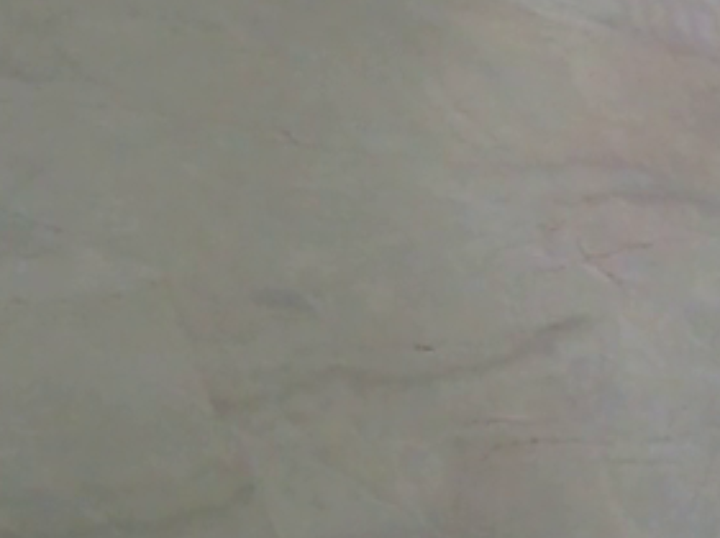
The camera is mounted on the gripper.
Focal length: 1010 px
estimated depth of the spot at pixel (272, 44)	31.4 centimetres
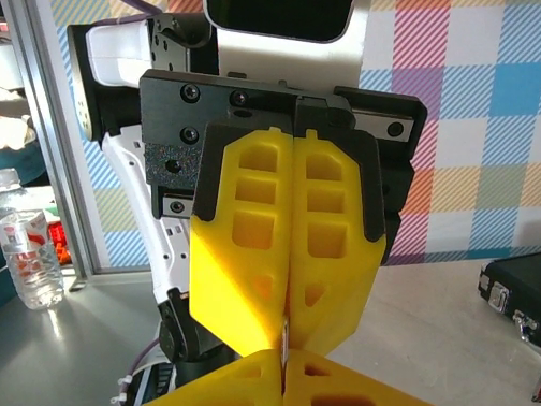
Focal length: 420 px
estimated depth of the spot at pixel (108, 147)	46.3 centimetres
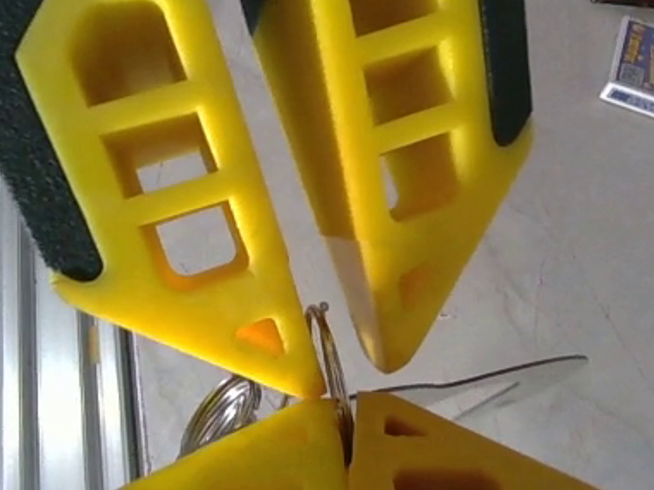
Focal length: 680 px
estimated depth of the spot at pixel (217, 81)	7.1 centimetres
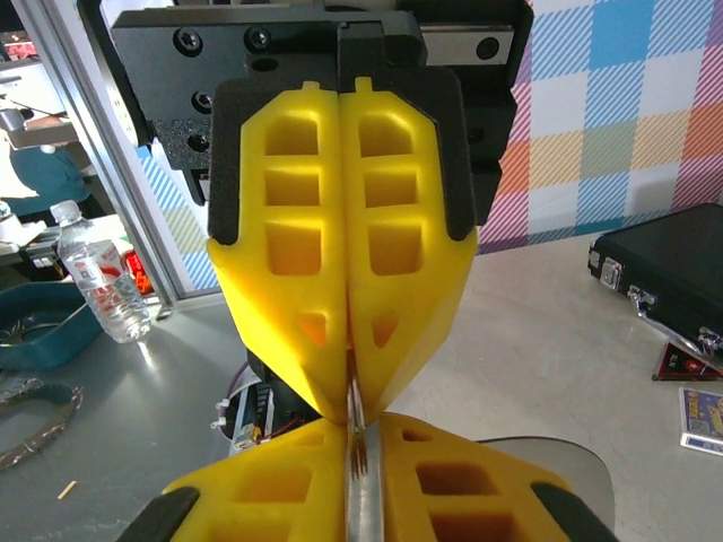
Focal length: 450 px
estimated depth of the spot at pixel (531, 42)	63.6 centimetres
